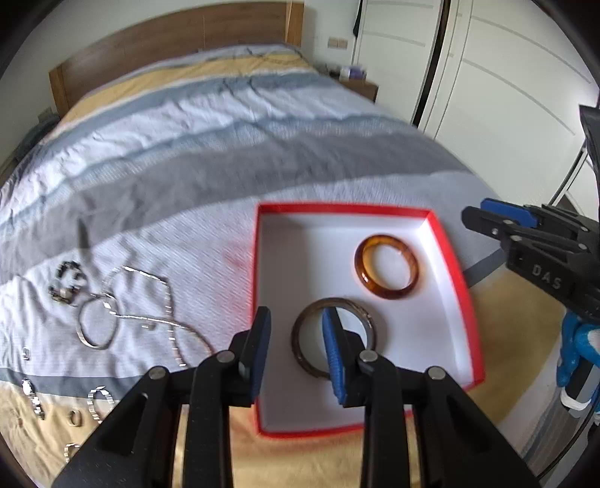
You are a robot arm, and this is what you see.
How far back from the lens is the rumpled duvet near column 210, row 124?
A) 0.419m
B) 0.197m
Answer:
A)
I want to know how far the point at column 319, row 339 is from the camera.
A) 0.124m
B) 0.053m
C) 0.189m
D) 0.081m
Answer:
C)
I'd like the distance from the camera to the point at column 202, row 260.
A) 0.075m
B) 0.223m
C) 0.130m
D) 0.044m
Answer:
B)
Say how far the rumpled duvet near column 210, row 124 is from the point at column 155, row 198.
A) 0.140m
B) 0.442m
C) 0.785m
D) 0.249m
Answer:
D)
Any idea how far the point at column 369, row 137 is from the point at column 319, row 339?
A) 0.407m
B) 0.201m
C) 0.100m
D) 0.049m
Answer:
A)
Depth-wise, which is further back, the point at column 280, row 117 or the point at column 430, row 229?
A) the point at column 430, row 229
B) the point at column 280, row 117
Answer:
B)
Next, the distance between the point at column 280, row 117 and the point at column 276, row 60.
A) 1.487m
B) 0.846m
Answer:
B)
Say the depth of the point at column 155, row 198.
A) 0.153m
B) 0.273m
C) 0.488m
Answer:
B)
